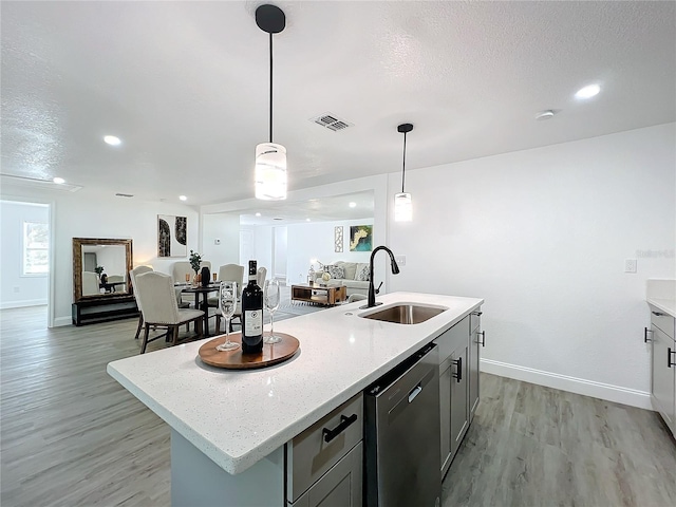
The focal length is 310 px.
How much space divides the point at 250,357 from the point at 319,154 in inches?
99.6

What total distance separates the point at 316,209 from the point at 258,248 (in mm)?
5435

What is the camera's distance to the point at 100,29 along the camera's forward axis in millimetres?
1407

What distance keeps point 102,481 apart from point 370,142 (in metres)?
3.00

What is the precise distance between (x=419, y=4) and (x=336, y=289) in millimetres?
5878

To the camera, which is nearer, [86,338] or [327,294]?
[86,338]

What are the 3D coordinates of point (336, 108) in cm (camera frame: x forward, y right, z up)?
(217, -1, 103)

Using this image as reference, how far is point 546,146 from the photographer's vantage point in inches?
113

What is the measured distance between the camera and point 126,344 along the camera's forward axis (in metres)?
4.05

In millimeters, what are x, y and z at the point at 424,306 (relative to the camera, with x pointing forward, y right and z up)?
(2299, 646, -400)

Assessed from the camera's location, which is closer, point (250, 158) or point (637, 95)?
point (637, 95)

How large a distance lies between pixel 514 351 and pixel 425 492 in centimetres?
223

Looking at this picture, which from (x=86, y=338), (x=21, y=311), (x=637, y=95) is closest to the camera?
(x=637, y=95)

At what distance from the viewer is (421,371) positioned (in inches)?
50.3

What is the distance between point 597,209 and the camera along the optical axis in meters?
2.65

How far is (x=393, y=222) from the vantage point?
12.7 ft

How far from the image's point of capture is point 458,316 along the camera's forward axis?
72.5 inches

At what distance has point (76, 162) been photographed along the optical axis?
136 inches

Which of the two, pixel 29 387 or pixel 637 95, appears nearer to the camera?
pixel 637 95

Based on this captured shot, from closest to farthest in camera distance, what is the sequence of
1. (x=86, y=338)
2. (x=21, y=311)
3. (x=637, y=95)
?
1. (x=637, y=95)
2. (x=86, y=338)
3. (x=21, y=311)

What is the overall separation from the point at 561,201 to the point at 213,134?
10.4 feet

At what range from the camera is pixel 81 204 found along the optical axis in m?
5.38

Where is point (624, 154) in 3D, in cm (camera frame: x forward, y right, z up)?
(254, 238, 82)
